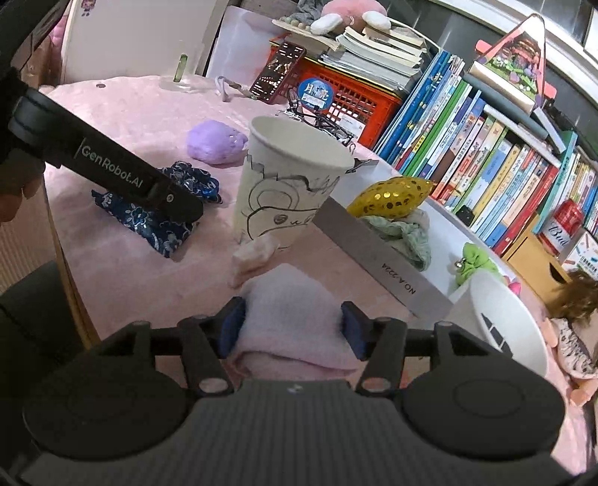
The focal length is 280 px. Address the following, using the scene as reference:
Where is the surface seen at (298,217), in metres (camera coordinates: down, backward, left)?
(-0.014, -0.191, -0.002)

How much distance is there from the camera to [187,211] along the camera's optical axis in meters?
0.168

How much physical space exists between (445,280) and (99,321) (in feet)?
1.079

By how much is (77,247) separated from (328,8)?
700mm

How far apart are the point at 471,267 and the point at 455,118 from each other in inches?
14.38

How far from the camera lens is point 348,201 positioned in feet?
1.091

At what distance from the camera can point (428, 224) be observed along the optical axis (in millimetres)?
270

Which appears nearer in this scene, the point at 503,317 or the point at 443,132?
the point at 503,317

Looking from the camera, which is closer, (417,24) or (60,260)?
(60,260)

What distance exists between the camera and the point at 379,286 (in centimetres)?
23.8

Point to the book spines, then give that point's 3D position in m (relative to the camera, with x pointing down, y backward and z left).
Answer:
(488, 178), at (-0.124, -0.479, -0.409)

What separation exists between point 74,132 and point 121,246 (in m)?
0.108

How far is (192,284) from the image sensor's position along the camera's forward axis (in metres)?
0.169

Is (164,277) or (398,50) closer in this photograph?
(164,277)

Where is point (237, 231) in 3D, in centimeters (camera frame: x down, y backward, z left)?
(-0.5, -21.2, 4.5)

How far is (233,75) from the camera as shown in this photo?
2.039ft

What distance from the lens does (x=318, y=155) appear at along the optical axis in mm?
209

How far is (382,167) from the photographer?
17.09 inches

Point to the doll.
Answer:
(577, 321)
